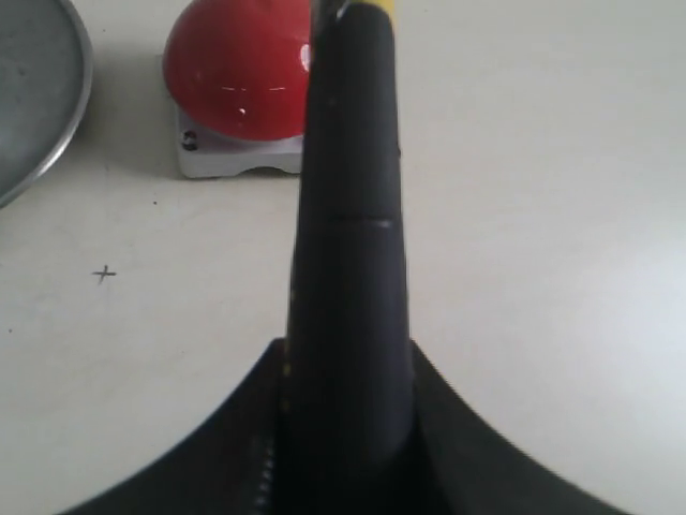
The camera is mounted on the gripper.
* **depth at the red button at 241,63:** 236 millimeters
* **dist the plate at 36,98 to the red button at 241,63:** 117 millimeters
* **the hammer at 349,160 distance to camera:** 92 millimeters
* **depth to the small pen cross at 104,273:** 249 millimeters
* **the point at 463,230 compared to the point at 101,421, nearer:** the point at 101,421
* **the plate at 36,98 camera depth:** 272 millimeters
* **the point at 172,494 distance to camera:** 61 millimeters
